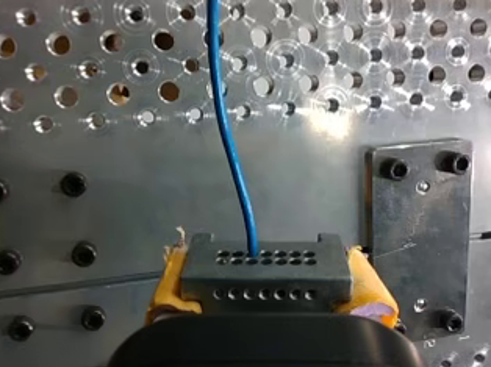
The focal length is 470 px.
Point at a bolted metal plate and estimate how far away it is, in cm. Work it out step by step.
Pixel: (418, 192)
Opposite edges: (419, 144), (419, 339)
Size in the image = 339 - 144 = 195 px
Real size: about 9.9 cm
Distance = focal length * real size / size in the image = 470 * 9.9 / 195 = 23.9 cm
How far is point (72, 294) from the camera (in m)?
0.205
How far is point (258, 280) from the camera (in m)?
0.109
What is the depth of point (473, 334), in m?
0.250
